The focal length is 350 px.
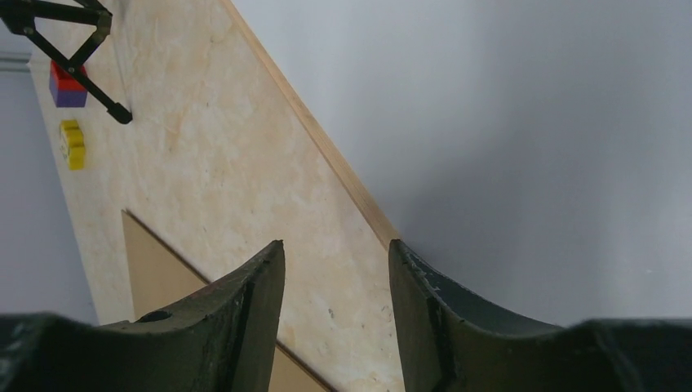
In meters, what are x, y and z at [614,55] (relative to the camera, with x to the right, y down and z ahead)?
(0.083, -0.044, 0.107)

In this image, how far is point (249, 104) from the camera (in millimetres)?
236

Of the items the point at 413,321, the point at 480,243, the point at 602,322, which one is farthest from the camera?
the point at 480,243

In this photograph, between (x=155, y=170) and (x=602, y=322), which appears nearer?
(x=602, y=322)

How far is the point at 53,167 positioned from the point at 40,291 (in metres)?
0.26

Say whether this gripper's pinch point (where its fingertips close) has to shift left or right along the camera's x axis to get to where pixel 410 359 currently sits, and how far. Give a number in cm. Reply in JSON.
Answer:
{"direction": "right", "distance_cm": 2.3}

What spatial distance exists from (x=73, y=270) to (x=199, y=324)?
2.914 feet

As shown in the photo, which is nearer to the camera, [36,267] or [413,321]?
[413,321]

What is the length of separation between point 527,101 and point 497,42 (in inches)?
0.97

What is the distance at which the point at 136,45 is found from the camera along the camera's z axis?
0.34 m

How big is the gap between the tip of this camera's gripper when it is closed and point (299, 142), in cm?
8.5

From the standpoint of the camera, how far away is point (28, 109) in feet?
2.34

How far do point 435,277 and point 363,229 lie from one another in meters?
0.09

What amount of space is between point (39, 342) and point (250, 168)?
225 millimetres

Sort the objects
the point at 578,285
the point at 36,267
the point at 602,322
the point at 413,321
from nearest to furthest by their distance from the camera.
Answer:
the point at 602,322
the point at 413,321
the point at 578,285
the point at 36,267

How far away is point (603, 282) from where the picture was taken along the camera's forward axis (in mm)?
121

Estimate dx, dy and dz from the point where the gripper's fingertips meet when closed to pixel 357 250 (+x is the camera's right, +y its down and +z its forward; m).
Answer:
(0.010, 0.008, 0.048)

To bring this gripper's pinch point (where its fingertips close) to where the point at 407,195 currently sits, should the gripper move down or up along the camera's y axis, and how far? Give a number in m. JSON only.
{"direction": "up", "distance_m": 0.022}

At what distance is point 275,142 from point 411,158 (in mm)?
100

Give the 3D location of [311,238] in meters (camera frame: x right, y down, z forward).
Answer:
(-0.022, 0.025, 0.221)

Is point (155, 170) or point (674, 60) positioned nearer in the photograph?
point (674, 60)

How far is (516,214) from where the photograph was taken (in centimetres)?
13.6

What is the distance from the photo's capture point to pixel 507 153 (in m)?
0.13

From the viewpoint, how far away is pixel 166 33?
0.962 feet

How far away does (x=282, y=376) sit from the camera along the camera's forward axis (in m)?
0.27

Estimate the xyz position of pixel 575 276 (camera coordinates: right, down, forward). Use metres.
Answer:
(0.083, 0.028, 0.127)

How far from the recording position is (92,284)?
694mm
